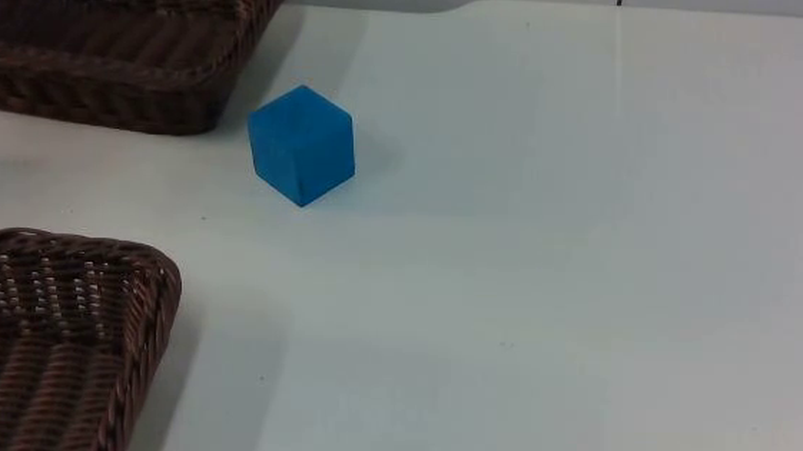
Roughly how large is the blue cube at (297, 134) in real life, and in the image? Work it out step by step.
True span ≈ 6.8 cm
Endpoints: (277, 97), (329, 191)
Span in the image = sqrt((329 - 277)^2 + (191 - 97)^2) = 107 px
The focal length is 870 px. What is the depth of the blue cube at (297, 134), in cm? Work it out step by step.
Distance = focal length * true span / span in the image = 870 * 6.8 / 107 = 55.3 cm
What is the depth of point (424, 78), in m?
0.666
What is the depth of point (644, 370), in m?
0.481
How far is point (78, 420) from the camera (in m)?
0.454
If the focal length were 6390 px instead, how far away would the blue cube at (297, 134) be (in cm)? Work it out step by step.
Distance = focal length * true span / span in the image = 6390 * 6.8 / 107 = 406.1 cm
